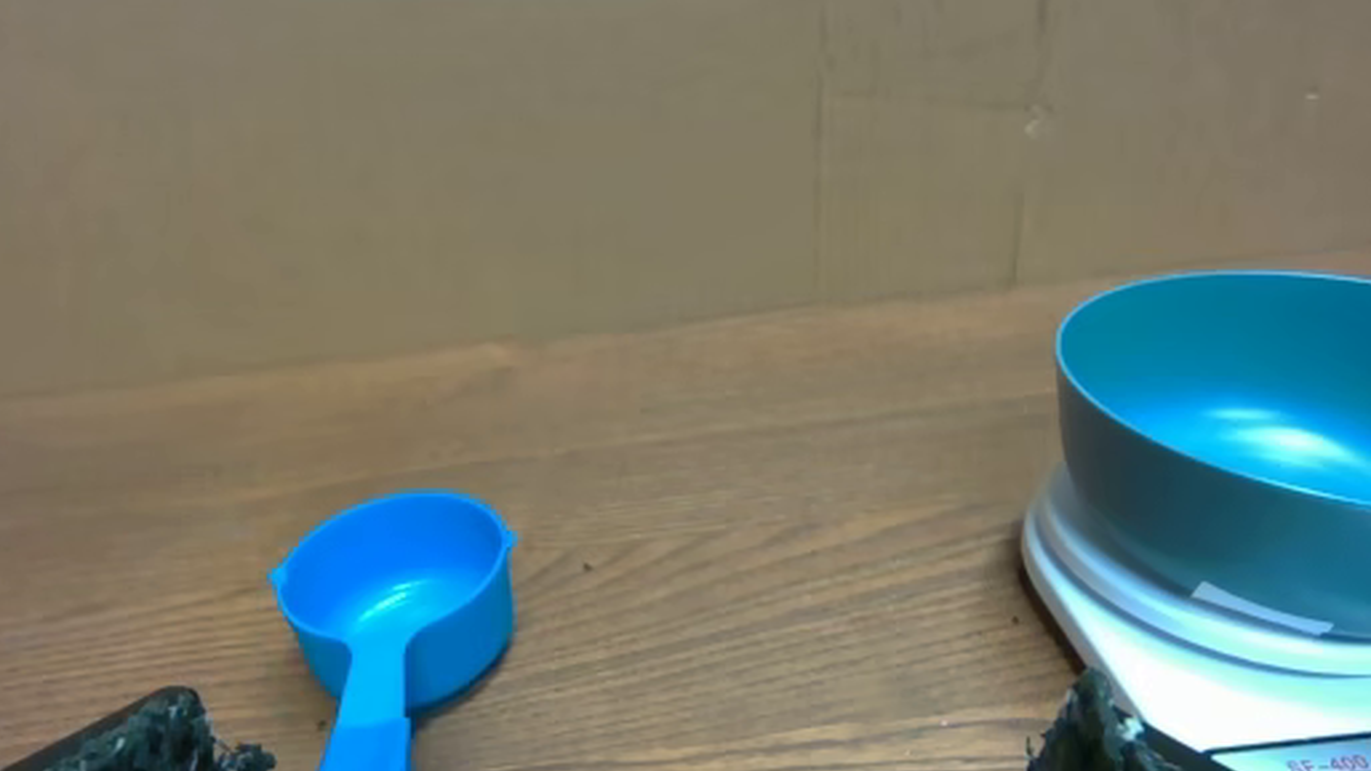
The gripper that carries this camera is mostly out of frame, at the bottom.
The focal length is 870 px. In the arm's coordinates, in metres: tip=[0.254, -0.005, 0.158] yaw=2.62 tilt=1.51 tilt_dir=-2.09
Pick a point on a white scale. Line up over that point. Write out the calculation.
White scale: at (1348, 721)
Going straight down, the gripper lands: below the image
Error right in the image ~ 0.205 m
Error up in the image ~ 0.117 m
Image right, in the arm's axes = (cos(yaw), sin(yaw)) = (cos(2.62), sin(2.62)) = (-0.867, 0.498)
Image up, in the arm's axes = (-sin(yaw), cos(yaw)) = (-0.498, -0.867)
Move = error right * image right + error up * image up = 0.205 * (-0.867, 0.498) + 0.117 * (-0.498, -0.867) = (-0.236, 0.001) m
Goal = tip + move = (0.254, -0.005) + (-0.236, 0.001) = (0.018, -0.004) m
Distance to move = sqrt((-0.236)**2 + 0.001**2) = 0.236 m
Lined up before the move (within 0.02 m)? 0.236 >= 0.02, so no
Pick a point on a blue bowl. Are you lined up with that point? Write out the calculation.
Blue bowl: at (1276, 393)
Going straight down, the gripper lands: below the image
Error right in the image ~ 0.256 m
Error up in the image ~ 0.250 m
Image right, in the arm's axes = (cos(yaw), sin(yaw)) = (cos(2.62), sin(2.62)) = (-0.867, 0.498)
Image up, in the arm's axes = (-sin(yaw), cos(yaw)) = (-0.498, -0.867)
Move = error right * image right + error up * image up = 0.256 * (-0.867, 0.498) + 0.250 * (-0.498, -0.867) = (-0.346, -0.089) m
Goal = tip + move = (0.254, -0.005) + (-0.346, -0.089) = (-0.092, -0.094) m
Distance to move = sqrt((-0.346)**2 + (-0.089)**2) = 0.357 m
Lined up (within 0.02 m)? 0.357 >= 0.02, so no
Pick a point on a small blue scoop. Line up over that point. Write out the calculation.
Small blue scoop: at (393, 577)
Going straight down, the gripper lands: below the image
Error right in the image ~ -0.117 m
Error up in the image ~ 0.225 m
Image right, in the arm's axes = (cos(yaw), sin(yaw)) = (cos(2.62), sin(2.62)) = (-0.867, 0.498)
Image up, in the arm's axes = (-sin(yaw), cos(yaw)) = (-0.498, -0.867)
Move = error right * image right + error up * image up = -0.117 * (-0.867, 0.498) + 0.225 * (-0.498, -0.867) = (-0.011, -0.253) m
Goal = tip + move = (0.254, -0.005) + (-0.011, -0.253) = (0.243, -0.258) m
Distance to move = sqrt((-0.011)**2 + (-0.253)**2) = 0.253 m
Lined up before the move (within 0.02 m)? 0.253 >= 0.02, so no
